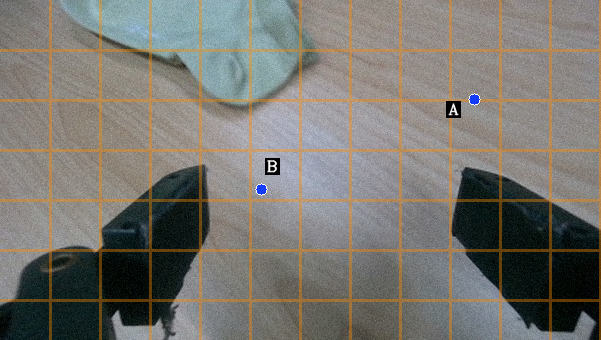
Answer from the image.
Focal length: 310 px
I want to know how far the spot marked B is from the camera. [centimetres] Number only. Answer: 14.5
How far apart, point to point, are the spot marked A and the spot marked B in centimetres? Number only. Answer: 12.2
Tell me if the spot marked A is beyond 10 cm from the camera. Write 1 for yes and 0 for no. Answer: 1
